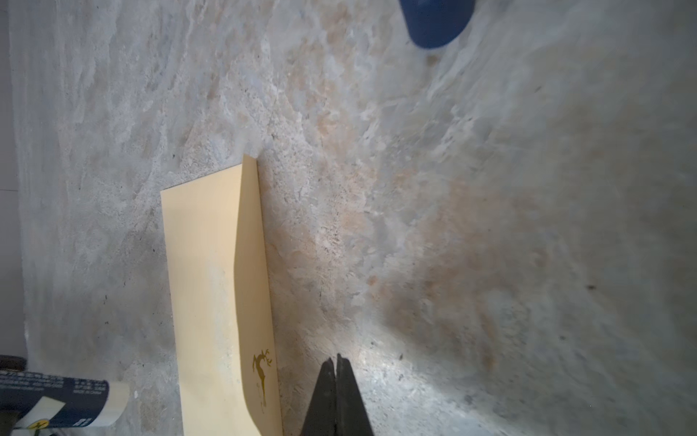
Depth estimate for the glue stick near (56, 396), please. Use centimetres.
approx. 13.9 cm
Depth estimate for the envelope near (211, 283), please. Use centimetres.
approx. 18.0 cm
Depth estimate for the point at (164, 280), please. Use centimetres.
approx. 21.1 cm
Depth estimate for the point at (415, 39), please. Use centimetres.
approx. 10.2 cm
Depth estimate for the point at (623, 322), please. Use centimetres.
approx. 7.9 cm
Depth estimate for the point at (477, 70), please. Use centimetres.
approx. 9.5 cm
